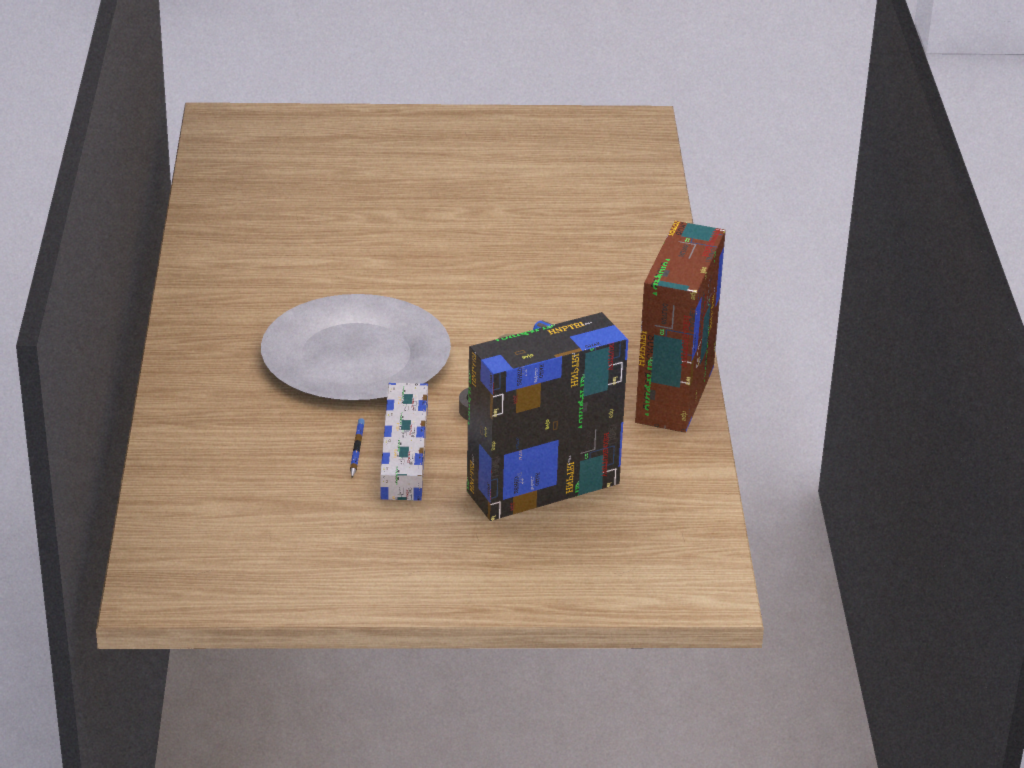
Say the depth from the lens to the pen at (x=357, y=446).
Maybe 2.85 meters.
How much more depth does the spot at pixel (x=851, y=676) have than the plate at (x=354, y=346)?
That's about 0.60 meters.
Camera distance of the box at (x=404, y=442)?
Roughly 2.81 meters.
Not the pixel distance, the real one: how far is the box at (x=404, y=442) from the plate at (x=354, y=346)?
Estimated: 0.25 meters.
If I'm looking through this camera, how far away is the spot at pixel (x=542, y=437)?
Around 2.72 meters.
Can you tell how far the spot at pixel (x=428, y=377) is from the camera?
Maybe 2.96 meters.
